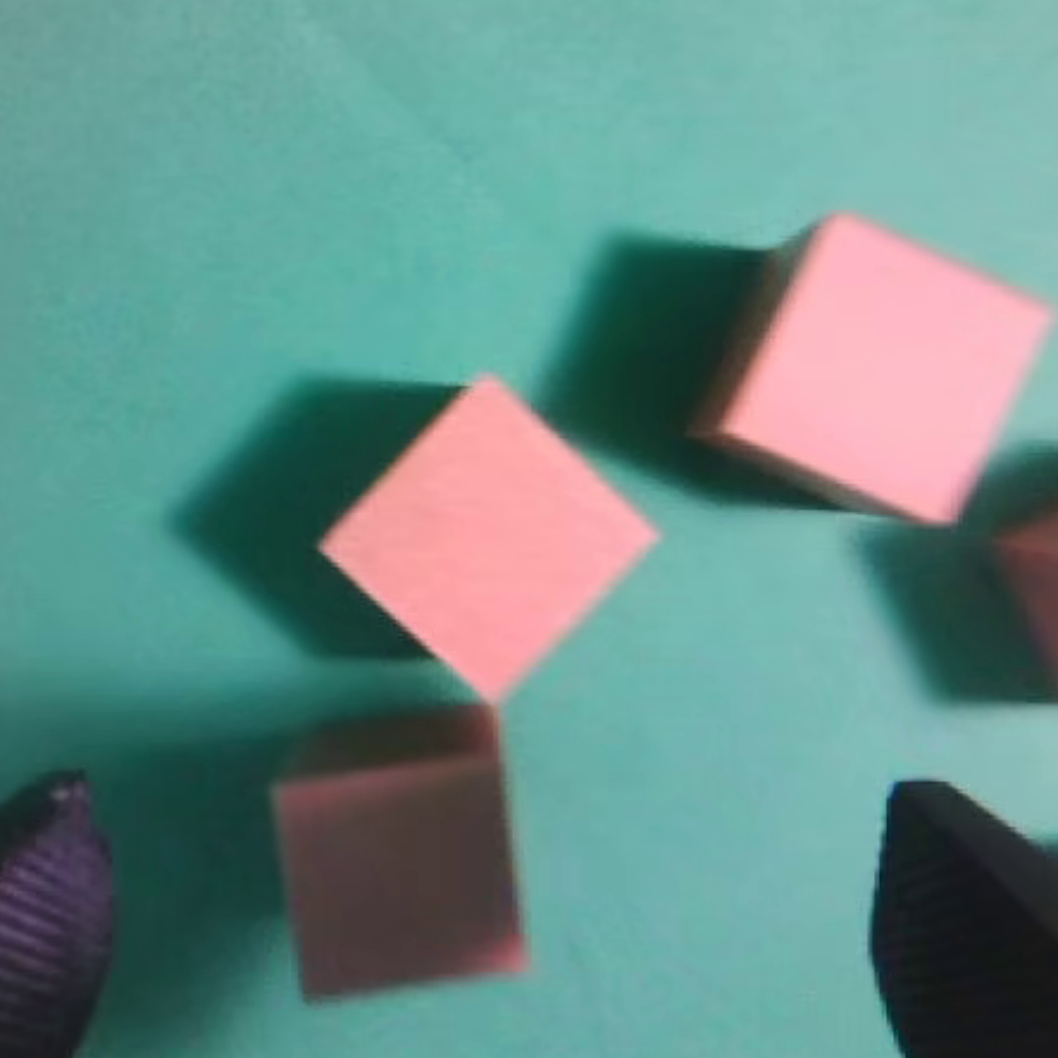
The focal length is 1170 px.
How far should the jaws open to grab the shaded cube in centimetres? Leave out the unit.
2.9
